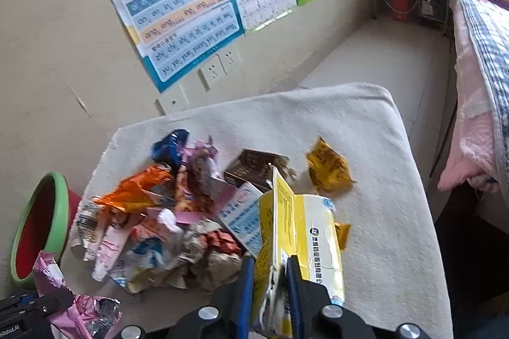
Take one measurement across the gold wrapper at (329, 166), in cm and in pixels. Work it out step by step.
Real size ≈ 4.6 cm
Edge pixels: (308, 174), (346, 160)
Apparent size = √((346 − 308)² + (174 − 160)²) = 40 px
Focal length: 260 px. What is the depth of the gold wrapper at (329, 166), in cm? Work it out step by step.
Depth = focal length × real size / apparent size = 260 × 4.6 / 40 = 29.9 cm
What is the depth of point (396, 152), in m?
0.31
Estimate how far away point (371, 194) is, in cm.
28.1
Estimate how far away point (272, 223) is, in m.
0.13
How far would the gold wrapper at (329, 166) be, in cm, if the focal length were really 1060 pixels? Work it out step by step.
Depth = focal length × real size / apparent size = 1060 × 4.6 / 40 = 121.9 cm
